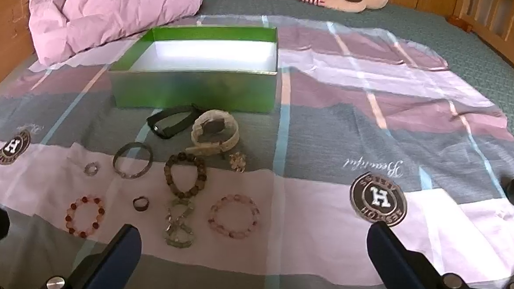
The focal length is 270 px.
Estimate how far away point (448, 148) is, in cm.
37.5
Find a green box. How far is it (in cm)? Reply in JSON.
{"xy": [187, 71], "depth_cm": 37.3}
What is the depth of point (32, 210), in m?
0.266
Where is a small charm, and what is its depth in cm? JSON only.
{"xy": [238, 160], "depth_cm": 34.2}
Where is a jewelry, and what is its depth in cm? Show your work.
Pixel: (219, 227)
Edge pixels: (210, 210), (258, 221)
Size in pixels = sqrt((258 - 210)^2 + (221 - 210)^2) = 49 px
True size: about 5.4 cm
Depth = focal length * true size / size in pixels = 270 * 5.4 / 49 = 29.8 cm
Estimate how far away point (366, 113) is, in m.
0.435
